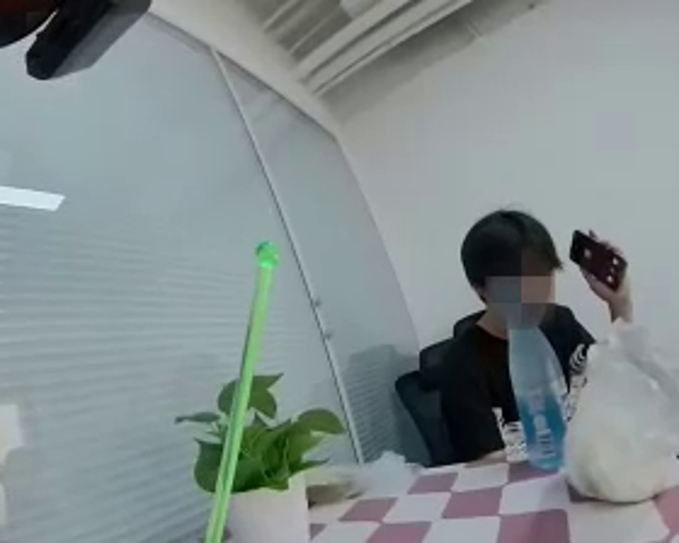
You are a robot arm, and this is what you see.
How distant is the surface at (x=406, y=260) from the surface at (x=442, y=221)?
[A] 1.1 feet [B] 1.8 feet
A
I need to know which of the surface at (x=415, y=413) and the surface at (x=54, y=313) is farther from the camera.
[A] the surface at (x=415, y=413) [B] the surface at (x=54, y=313)
A
Depth reading at the surface at (x=442, y=221)?
[A] 23.8 feet [B] 4.6 feet [C] 8.0 feet [D] 13.8 feet
C
The surface at (x=471, y=541) and the surface at (x=476, y=119): how much farther off is the second one?
[A] 7.1 feet [B] 15.2 feet
A
From where this photo was taken, how far away is the surface at (x=323, y=350)?
[A] 15.2 feet [B] 3.6 feet [C] 7.4 feet
B
what is distance of the surface at (x=406, y=260) to the camera
[A] 2.0 feet [B] 8.0 feet [C] 4.0 feet [D] 1.0 feet
B
Judging from the image, how far is the surface at (x=471, y=541) from the surface at (x=476, y=119)?
[A] 2.9 feet [B] 8.4 feet [C] 4.9 feet
B
Tell me how far it is between the surface at (x=415, y=413) and the surface at (x=323, y=350).
[A] 1.9 feet [B] 1.2 feet [C] 0.5 feet [D] 0.8 feet
A
